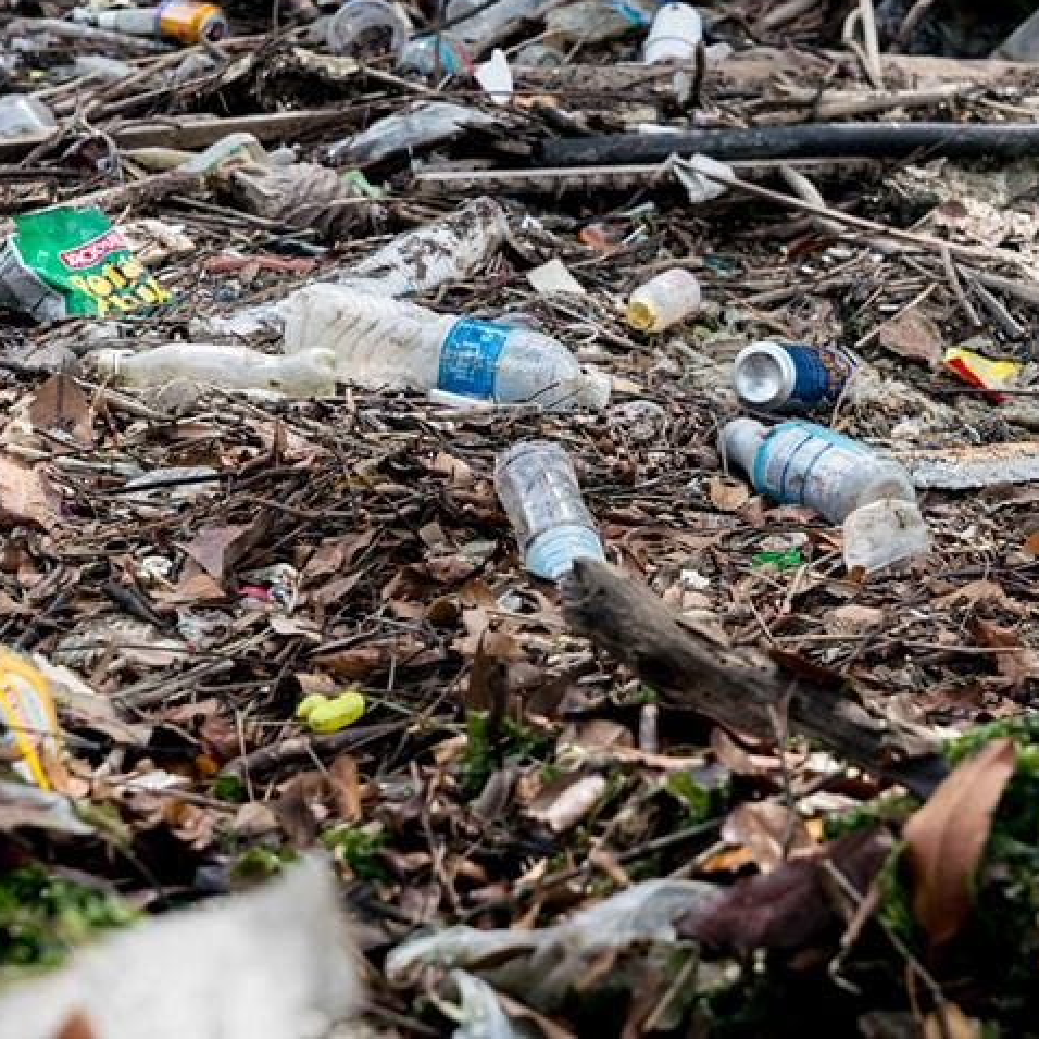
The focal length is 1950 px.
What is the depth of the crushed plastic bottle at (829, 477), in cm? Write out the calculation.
Endpoints: (722, 428), (913, 501)
Real size ≈ 37.5 cm
Size in pixels = sqrt((913 - 722)^2 + (501 - 428)^2) = 204 px
Depth = focal length * real size / size in pixels = 1950 * 37.5 / 204 = 358.5 cm
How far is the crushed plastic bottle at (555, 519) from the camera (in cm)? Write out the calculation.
Endpoints: (513, 444), (563, 576)
Real size ≈ 23.7 cm
Size in pixels = sqrt((563 - 513)^2 + (576 - 444)^2) = 141 px
Depth = focal length * real size / size in pixels = 1950 * 23.7 / 141 = 327.8 cm
